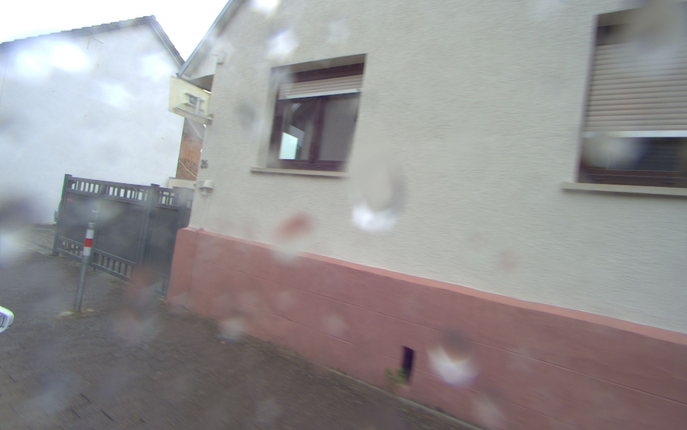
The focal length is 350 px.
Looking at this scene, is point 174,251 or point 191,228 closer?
point 174,251

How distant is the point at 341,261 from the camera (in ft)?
12.4

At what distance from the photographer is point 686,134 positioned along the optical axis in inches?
102

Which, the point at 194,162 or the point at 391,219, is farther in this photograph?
the point at 194,162

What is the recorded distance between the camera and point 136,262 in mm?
5863

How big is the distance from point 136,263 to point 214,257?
7.06 ft

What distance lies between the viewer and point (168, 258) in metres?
5.42

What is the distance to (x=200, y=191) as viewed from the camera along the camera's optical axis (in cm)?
1555

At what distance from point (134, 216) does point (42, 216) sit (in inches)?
404

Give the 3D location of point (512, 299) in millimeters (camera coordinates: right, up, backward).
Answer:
(1371, -588, -2896)

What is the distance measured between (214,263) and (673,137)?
15.8 ft

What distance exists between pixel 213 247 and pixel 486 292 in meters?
3.49

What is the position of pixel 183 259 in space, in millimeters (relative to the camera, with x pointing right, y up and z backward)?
(-2351, -489, -5126)

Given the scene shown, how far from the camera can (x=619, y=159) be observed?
5.47 metres

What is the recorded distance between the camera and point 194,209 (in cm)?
1096

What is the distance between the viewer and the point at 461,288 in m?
3.10

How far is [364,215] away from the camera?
374 cm

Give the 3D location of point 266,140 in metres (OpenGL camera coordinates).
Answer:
(-1.06, 1.10, -4.80)

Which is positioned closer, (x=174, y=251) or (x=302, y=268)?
(x=302, y=268)

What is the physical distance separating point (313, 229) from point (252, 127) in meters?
1.76

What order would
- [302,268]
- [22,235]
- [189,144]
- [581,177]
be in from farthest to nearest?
[189,144]
[22,235]
[302,268]
[581,177]

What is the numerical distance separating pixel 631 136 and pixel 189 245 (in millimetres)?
5117

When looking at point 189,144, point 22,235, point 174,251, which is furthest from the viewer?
point 189,144
